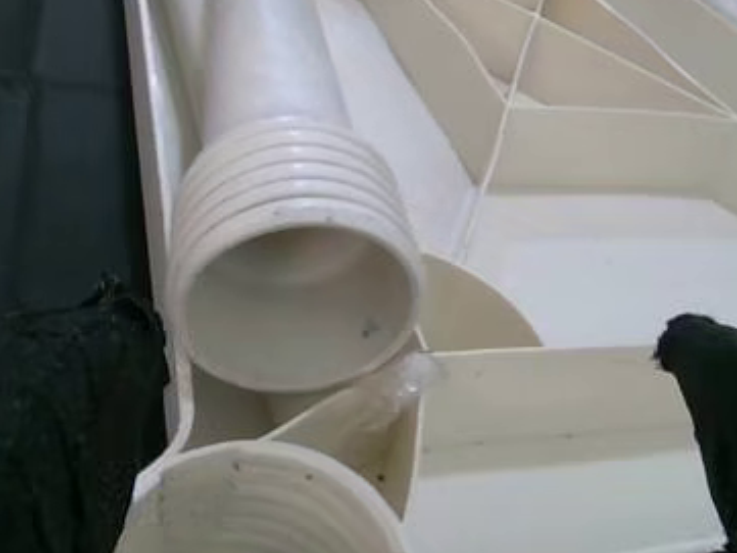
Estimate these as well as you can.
| the surface at 599,135 depth (from camera) | 0.30 m |
| lens-to-surface at 66,470 distance | 0.07 m |
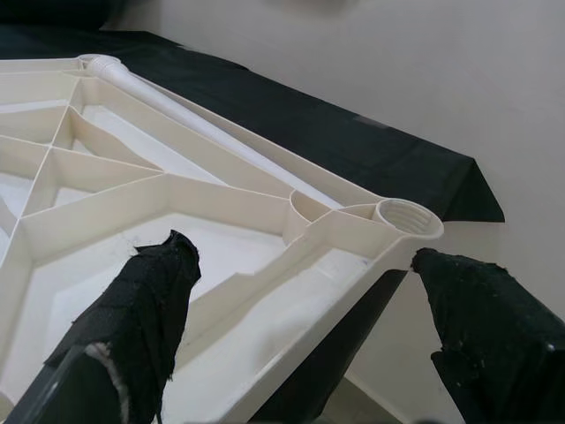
| the surface at 84,85 depth (from camera) | 0.42 m |
| lens-to-surface at 198,112 distance | 0.40 m |
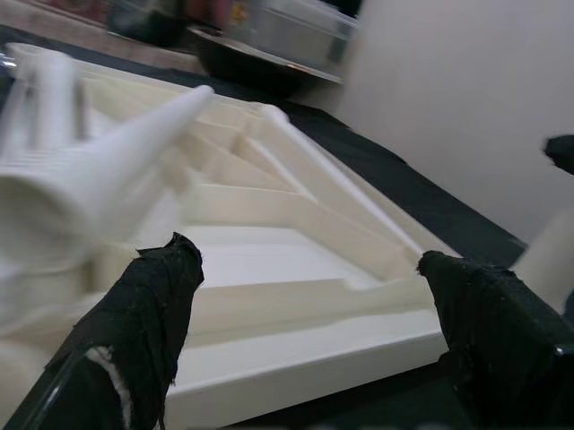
| the surface at 143,27 depth (from camera) | 1.01 m |
| lens-to-surface at 173,320 distance | 0.08 m |
